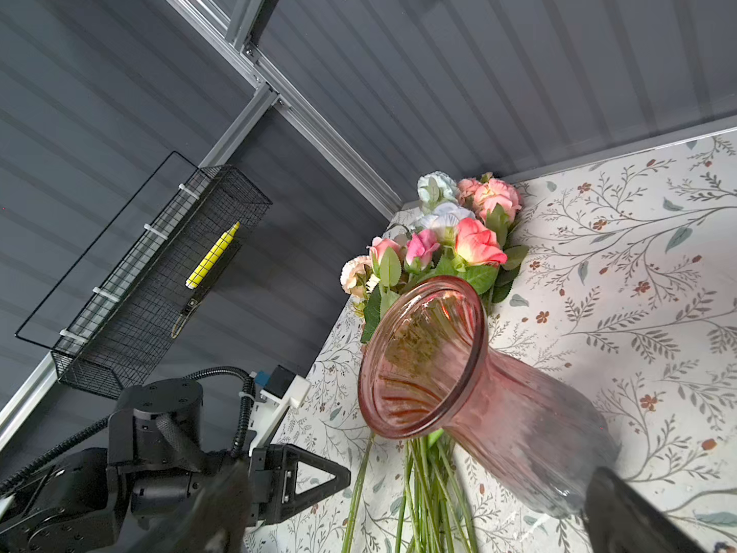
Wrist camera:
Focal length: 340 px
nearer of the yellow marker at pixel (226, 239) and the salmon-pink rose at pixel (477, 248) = the salmon-pink rose
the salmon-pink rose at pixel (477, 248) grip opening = 5.4 cm
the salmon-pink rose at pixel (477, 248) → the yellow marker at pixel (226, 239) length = 40.6 cm
